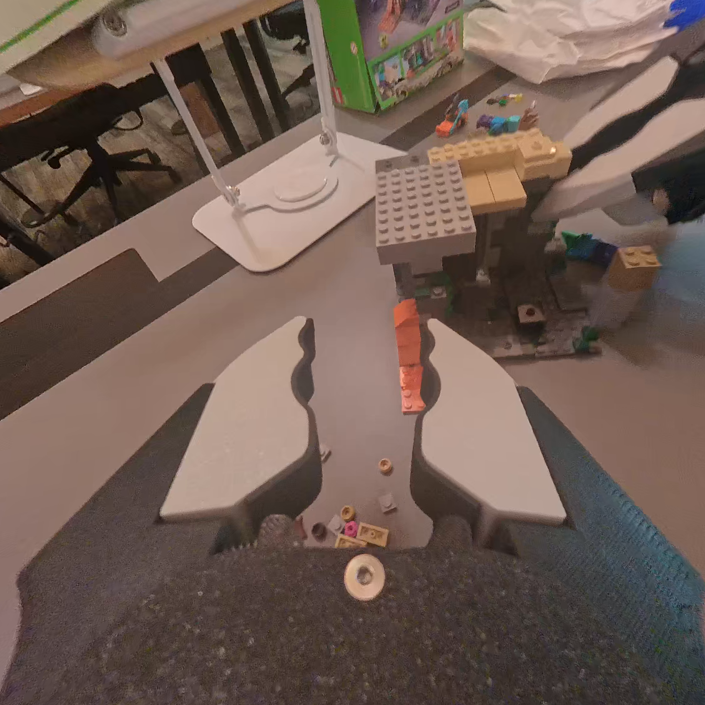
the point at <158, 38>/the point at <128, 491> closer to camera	The point at <128, 491>
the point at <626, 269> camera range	17.2 centimeters
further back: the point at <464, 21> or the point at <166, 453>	The point at <464, 21>
